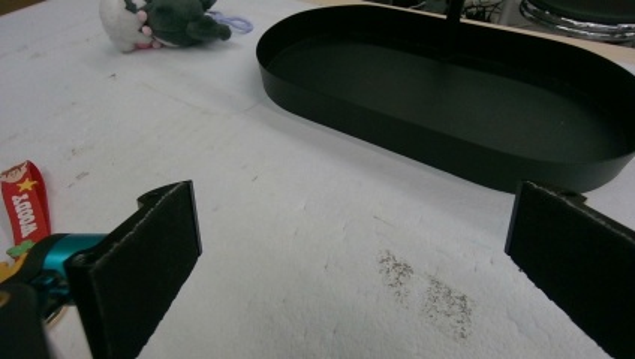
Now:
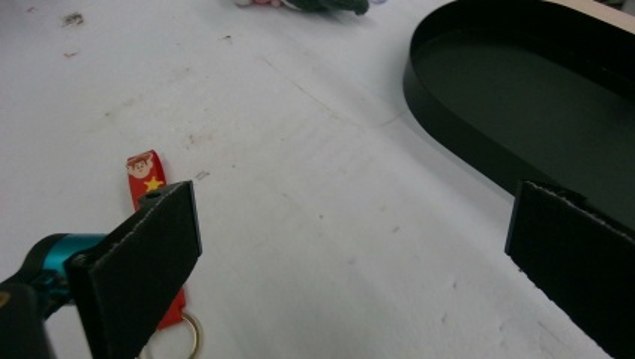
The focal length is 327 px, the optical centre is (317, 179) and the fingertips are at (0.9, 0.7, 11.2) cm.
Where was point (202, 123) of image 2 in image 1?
[85, 138]
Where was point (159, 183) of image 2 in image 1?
[32, 183]
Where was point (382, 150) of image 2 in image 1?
[245, 127]
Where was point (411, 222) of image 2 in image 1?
[267, 170]
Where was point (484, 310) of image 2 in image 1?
[330, 218]
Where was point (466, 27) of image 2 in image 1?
[311, 37]
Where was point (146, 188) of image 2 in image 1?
[18, 189]
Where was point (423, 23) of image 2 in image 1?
[266, 34]
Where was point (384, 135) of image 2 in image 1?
[246, 117]
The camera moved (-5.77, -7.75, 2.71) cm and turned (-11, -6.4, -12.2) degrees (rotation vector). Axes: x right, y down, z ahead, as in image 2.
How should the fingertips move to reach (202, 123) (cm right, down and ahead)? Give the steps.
Same point in image 1: (85, 138)
Lens distortion: small
Corrected for the turn = (85, 138) rotated by (11, 6.4, 12.2) degrees = (145, 33)
Shift in y = 33 - 123 = -90 px
Pixels from centre = 33 - 179 = -146 px
Depth = (focal length * move down - pixels from centre * move ahead) / shift = (327 * (-7.75) - (-146) * 2.71) / (-90) = (-2534.25 - (-395.66)) / (-90) = -2138.59 / (-90) = 23.8 cm
Right of the camera = (x - centre x) * depth / focal length = (202 - 317) * 23.8 / 327 = -8.4 cm
Down from the camera = (y - centre y) * depth / focal length = (123 - 179) * 23.8 / 327 = -4.1 cm
Offset = (right, down, depth) - fingertips = (-8.4, -4.1, 23.8) - (0.9, 0.7, 11.2) = (-9.3, -4.8, 12.6) cm
If I closed now, would that point be between the fingertips? no
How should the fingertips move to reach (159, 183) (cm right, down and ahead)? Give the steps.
Same point in image 1: (32, 183)
Lens distortion: small
Corrected for the turn = (32, 183) rotated by (11, 6.4, 12.2) degrees = (94, 68)
Shift in y = 68 - 183 = -115 px
Pixels from centre = 68 - 179 = -111 px
Depth = (focal length * move down - pixels from centre * move ahead) / shift = (327 * (-7.75) - (-111) * 2.71) / (-115) = (-2534.25 - (-300.81)) / (-115) = -2233.44 / (-115) = 19.4 cm
Right of the camera = (x - centre x) * depth / focal length = (159 - 317) * 19.4 / 327 = -9.4 cm
Down from the camera = (y - centre y) * depth / focal length = (183 - 179) * 19.4 / 327 = 0.2 cm
Offset = (right, down, depth) - fingertips = (-9.4, 0.2, 19.4) - (0.9, 0.7, 11.2) = (-10.3, -0.5, 8.2) cm
If I closed now, would that point be between the fingertips? no
